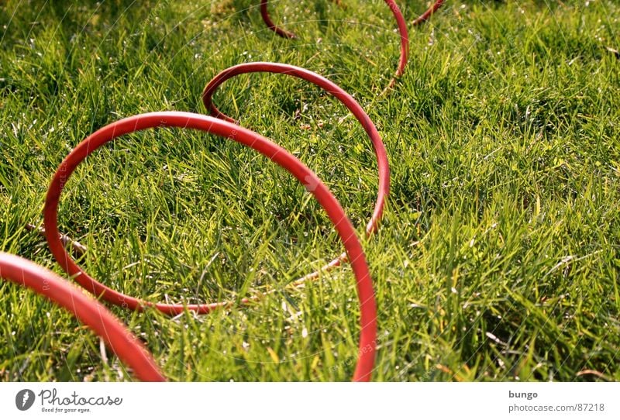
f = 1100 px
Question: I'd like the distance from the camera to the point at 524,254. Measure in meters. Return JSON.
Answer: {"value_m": 1.487}

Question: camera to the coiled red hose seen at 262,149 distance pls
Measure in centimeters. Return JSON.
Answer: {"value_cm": 135.5}

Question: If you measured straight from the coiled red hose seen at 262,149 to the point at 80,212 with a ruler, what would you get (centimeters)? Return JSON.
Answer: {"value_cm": 44.2}

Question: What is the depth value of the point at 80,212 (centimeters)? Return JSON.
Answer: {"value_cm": 167.8}

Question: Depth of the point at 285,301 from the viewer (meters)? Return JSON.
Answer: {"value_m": 1.422}

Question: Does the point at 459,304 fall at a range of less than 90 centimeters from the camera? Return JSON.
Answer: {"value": false}

